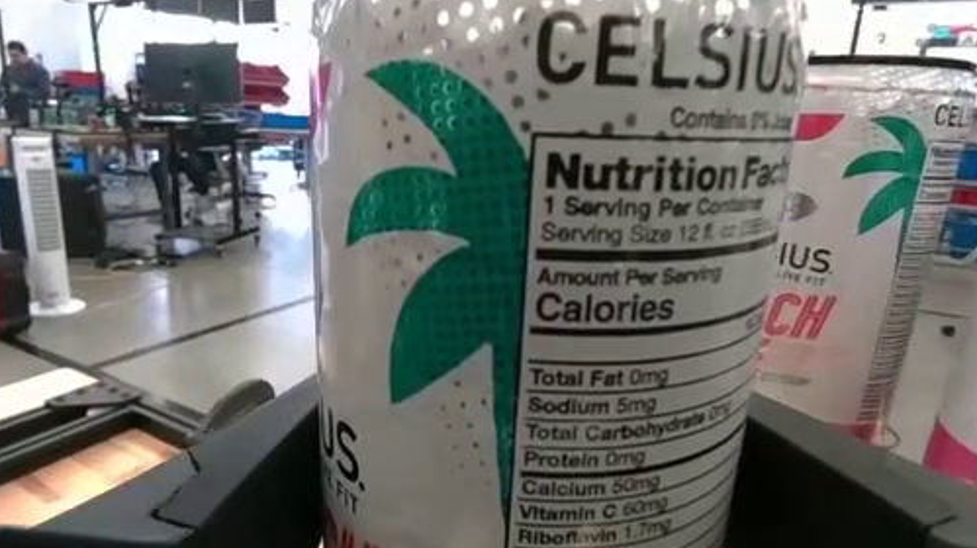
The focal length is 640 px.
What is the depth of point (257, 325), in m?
3.184
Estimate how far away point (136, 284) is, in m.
3.725
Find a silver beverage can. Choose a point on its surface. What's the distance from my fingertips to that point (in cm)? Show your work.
Where the fingertips would meet: pixel (520, 391), depth ≈ 10.9 cm
Silver beverage can: pixel (562, 282), depth ≈ 6.2 cm
Forward = object depth − fingertip depth = 6.2 − 10.9 = -4.7 cm
Right of the fingertips ≈ 0.0 cm
Down from the fingertips ≈ -1.9 cm
Straight-line distance = √(forward² + right² + down²) = √((-4.7)² + 0.0² + (-1.9)²) = 5.1 cm
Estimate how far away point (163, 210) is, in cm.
444.1
